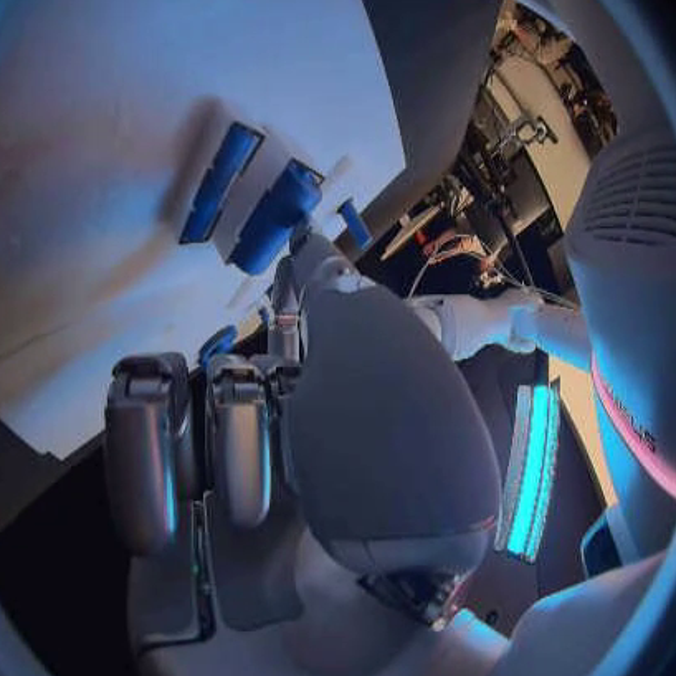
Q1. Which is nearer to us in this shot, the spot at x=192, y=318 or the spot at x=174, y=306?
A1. The spot at x=174, y=306

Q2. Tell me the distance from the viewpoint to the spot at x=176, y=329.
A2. Roughly 17.2cm

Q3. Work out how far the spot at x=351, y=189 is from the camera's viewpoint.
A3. Roughly 21.3cm

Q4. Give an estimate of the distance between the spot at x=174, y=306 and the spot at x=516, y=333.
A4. Roughly 64.2cm

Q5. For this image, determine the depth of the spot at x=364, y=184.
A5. Roughly 22.8cm

